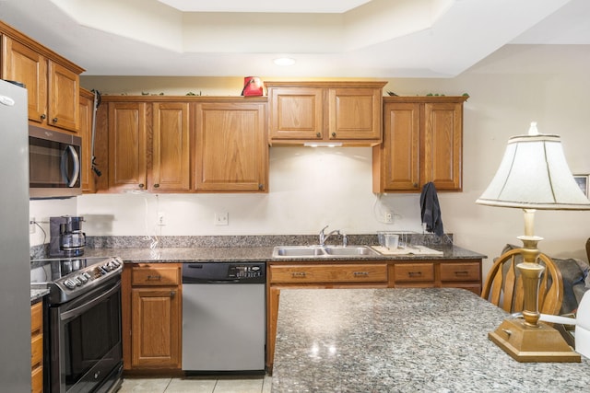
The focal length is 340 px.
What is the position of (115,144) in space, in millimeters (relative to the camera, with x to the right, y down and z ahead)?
(-1497, -431, 2838)

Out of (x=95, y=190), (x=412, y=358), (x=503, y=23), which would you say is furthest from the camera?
(x=95, y=190)

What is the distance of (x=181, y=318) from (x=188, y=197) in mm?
1101

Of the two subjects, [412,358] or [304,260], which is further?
[304,260]

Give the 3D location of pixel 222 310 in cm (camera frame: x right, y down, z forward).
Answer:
(-54, 85, 254)

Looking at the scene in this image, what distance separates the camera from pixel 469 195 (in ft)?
10.7

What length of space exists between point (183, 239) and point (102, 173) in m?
0.88

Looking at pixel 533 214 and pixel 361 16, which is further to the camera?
pixel 361 16

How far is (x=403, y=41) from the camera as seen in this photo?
2455mm

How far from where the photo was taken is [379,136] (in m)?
2.86

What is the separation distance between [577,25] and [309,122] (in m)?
2.35

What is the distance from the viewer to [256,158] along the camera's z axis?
289cm

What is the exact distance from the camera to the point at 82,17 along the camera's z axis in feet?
7.07

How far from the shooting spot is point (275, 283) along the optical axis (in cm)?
261

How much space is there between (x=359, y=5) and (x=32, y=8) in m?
2.09

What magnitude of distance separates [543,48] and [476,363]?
11.2ft

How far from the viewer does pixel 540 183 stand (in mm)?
941

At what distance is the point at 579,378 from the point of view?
0.88 meters

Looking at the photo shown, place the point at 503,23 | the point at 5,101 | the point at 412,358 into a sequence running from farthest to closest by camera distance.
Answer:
the point at 503,23
the point at 5,101
the point at 412,358

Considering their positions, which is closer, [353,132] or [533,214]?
[533,214]

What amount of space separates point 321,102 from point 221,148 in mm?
922

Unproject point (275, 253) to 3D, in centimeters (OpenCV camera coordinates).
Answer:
(-17, 48, 286)

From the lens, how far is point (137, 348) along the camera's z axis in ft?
8.38
